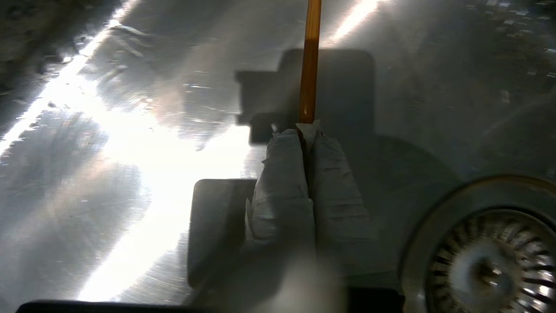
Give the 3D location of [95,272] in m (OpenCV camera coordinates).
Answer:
(-0.092, 0.059, 0.148)

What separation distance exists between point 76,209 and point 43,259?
3.1cm

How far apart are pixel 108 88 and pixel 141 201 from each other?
5.5 centimetres

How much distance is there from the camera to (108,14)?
13.4 cm

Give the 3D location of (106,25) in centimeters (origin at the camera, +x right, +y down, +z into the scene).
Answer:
(-7.9, -6.0, 13.5)

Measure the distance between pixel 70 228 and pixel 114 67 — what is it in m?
0.082

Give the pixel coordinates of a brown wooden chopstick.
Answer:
[310,58]

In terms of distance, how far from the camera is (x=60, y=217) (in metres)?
0.145

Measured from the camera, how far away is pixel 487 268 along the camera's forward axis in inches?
6.10

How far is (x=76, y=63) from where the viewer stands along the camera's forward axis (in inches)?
5.51

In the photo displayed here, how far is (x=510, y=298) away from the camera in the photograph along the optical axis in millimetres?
156

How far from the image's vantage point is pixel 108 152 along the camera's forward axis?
14.4 centimetres

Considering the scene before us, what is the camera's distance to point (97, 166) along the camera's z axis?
0.145 meters

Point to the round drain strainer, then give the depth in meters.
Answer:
(491, 266), 0.156 meters

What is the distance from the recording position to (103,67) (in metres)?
0.137

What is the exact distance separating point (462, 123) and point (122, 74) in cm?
16.8
